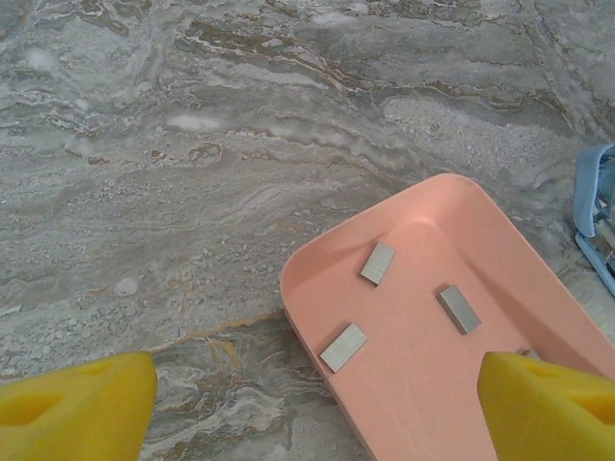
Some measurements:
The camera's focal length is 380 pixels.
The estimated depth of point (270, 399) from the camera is 8 inches.
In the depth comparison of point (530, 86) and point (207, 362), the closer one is point (207, 362).
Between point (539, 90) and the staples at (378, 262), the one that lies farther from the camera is point (539, 90).
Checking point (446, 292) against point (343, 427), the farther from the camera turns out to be point (446, 292).
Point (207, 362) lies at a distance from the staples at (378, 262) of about 4 inches.
